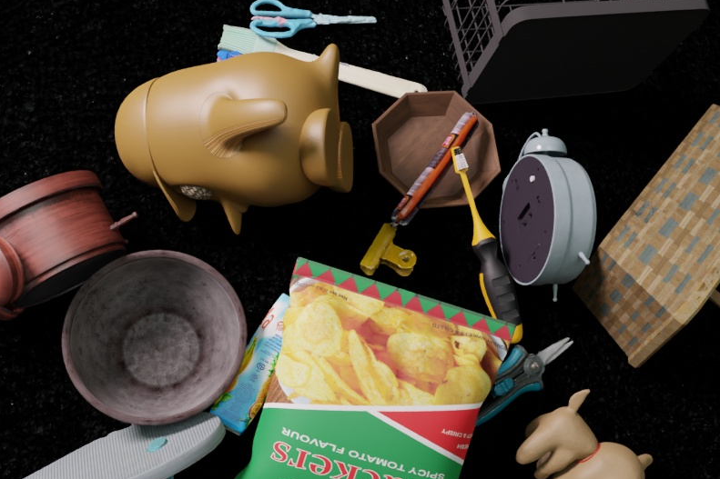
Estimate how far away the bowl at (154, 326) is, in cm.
70.9
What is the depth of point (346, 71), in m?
0.844
